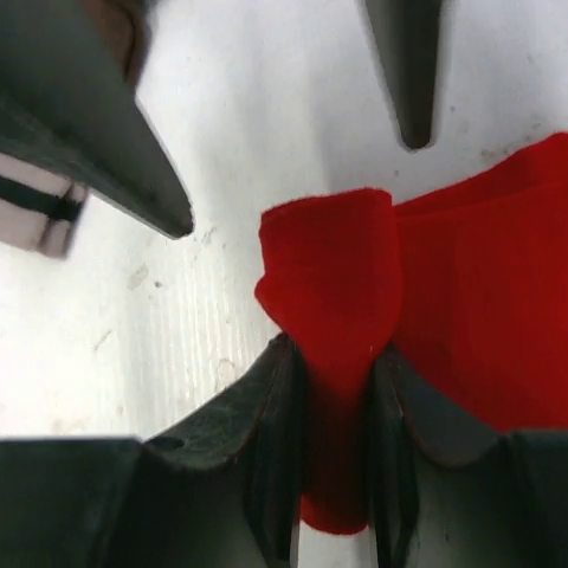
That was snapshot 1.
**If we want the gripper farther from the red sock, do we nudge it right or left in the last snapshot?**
left

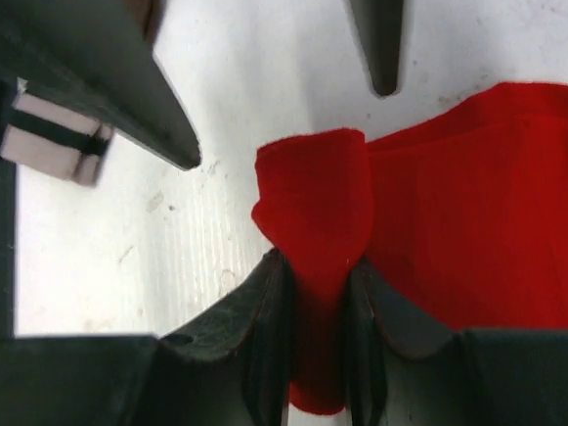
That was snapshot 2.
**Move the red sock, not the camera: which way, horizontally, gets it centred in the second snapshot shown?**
left

